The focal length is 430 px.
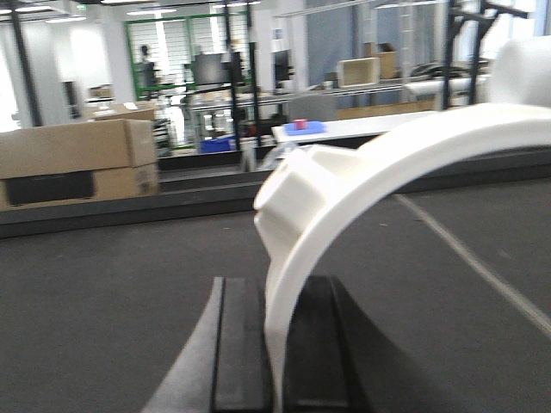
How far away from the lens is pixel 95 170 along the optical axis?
51.36 inches

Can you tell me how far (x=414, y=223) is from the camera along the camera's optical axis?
0.986 meters

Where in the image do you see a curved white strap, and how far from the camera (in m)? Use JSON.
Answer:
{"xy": [386, 163], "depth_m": 0.085}

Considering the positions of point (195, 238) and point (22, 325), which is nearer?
point (22, 325)

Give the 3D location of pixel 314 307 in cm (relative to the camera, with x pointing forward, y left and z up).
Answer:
(9.6, -0.9, -2.5)

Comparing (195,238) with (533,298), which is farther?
(195,238)

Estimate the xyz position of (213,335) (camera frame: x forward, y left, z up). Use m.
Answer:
(0.085, 0.012, -0.028)

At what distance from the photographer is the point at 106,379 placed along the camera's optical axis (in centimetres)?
60.7

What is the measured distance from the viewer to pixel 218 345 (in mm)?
82

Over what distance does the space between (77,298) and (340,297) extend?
0.839 m

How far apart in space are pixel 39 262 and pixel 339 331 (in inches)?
42.12

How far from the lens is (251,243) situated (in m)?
0.960

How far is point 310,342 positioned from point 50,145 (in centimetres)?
145.7

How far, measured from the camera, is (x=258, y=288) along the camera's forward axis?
0.324 ft

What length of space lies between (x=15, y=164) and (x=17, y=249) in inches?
13.94

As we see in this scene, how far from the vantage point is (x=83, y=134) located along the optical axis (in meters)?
1.325

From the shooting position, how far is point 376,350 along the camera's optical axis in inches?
3.06

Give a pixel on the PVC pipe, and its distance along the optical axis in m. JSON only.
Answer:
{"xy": [294, 202], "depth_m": 0.093}
